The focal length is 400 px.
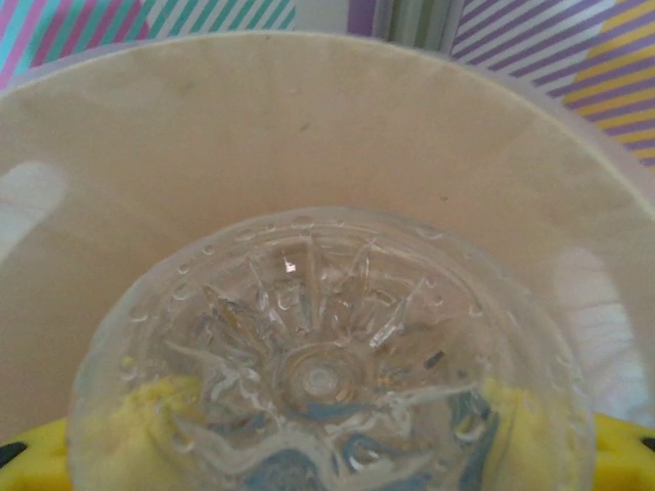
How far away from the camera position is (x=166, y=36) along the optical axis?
0.739 ft

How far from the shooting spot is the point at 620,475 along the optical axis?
0.057m

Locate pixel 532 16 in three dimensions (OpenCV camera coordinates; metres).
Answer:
(0.113, -0.124, 0.215)

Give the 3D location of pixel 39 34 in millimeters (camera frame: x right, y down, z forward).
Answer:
(-141, -106, 198)

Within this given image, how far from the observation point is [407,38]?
27.2cm

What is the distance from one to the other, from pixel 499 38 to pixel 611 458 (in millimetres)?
245

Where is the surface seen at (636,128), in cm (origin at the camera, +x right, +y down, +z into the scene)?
(14.9, -5.6, 18.9)

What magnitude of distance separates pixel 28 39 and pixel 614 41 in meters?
0.282

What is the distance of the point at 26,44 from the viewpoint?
0.652 ft

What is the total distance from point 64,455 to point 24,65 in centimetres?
22.1

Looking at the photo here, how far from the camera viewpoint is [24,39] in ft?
0.646

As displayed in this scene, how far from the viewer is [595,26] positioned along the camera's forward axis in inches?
7.48

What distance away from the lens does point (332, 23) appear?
266mm

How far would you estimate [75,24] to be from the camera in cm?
20.2

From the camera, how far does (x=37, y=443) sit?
0.064 metres
